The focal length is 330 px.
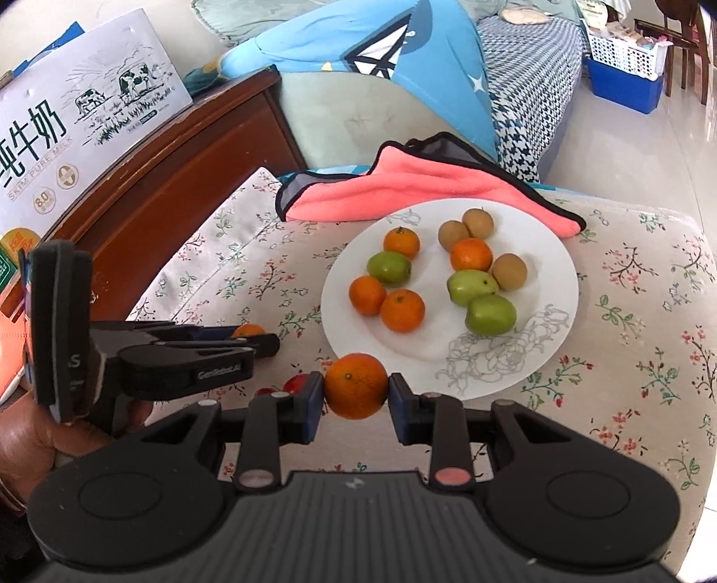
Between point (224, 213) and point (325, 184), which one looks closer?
point (325, 184)

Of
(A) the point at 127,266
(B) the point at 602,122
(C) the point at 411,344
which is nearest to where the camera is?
(C) the point at 411,344

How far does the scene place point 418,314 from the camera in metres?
0.23

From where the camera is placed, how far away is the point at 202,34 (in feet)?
1.78

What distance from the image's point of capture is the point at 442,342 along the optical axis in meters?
0.23

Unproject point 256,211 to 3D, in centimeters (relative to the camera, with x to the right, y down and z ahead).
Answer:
(-13.3, -12.5, 43.6)

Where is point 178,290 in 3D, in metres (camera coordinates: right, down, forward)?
(-0.218, -0.014, 0.376)

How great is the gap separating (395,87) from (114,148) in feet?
1.18

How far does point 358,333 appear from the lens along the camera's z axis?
24.9 centimetres

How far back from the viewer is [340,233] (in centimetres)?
35.8

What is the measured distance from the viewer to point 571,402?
17.3 cm

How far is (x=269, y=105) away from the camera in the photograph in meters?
0.44

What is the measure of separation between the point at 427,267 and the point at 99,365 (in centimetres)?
24.8

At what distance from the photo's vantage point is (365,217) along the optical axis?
0.35m

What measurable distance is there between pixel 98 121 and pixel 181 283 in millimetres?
250

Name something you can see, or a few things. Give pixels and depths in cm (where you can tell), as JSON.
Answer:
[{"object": "red fruit", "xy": [294, 384]}, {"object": "milk carton box", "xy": [81, 121]}, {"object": "pink towel", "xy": [421, 189], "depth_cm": 32.8}, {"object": "white plate", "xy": [556, 251], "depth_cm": 23.0}]

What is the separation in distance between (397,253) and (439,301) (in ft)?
0.17

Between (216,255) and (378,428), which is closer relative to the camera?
(378,428)
